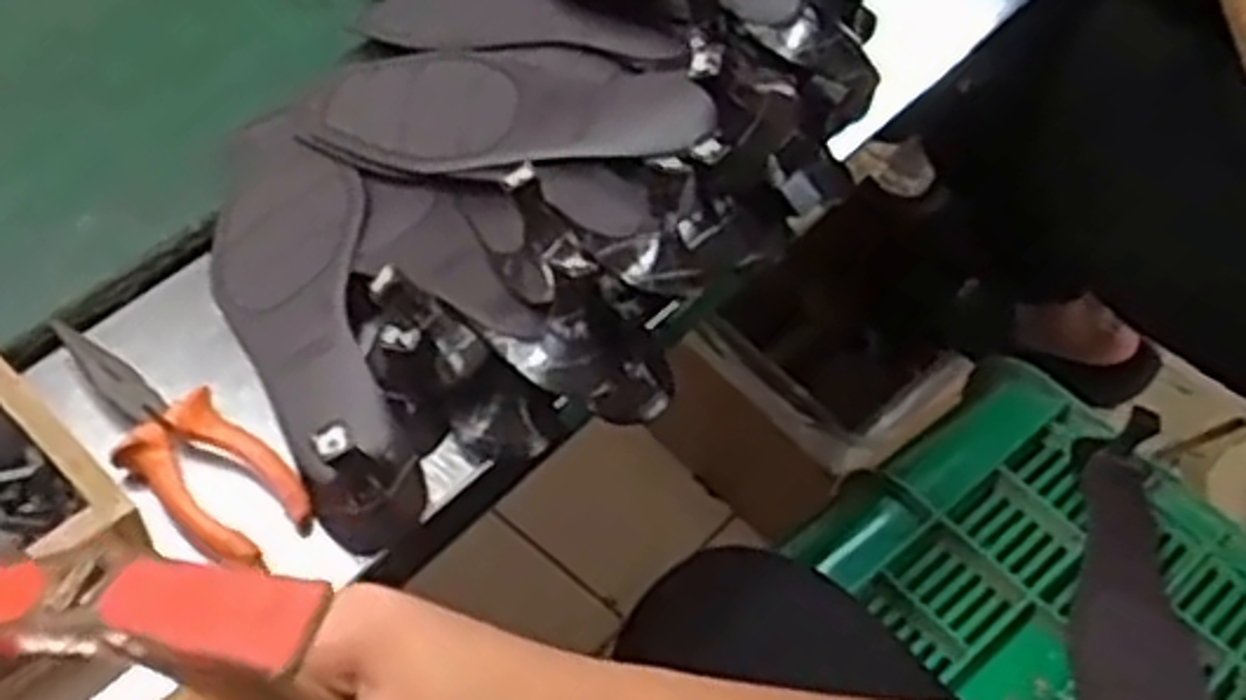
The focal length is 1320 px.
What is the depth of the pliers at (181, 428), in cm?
59.8
